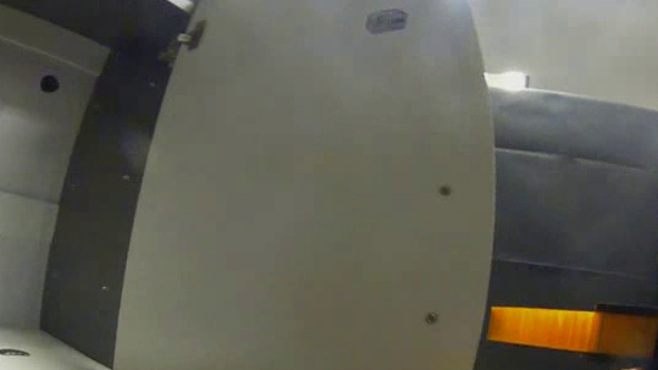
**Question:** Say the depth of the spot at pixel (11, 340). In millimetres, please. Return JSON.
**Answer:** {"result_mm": 388}

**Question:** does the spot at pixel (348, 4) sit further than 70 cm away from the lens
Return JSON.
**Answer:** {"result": false}

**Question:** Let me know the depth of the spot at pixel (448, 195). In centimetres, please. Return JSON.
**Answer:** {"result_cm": 29.3}

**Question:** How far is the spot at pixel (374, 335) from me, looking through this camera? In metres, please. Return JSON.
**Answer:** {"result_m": 0.279}

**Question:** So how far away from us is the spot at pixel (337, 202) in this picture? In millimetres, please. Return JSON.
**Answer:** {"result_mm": 331}

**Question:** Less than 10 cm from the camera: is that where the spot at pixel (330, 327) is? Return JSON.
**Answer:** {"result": false}

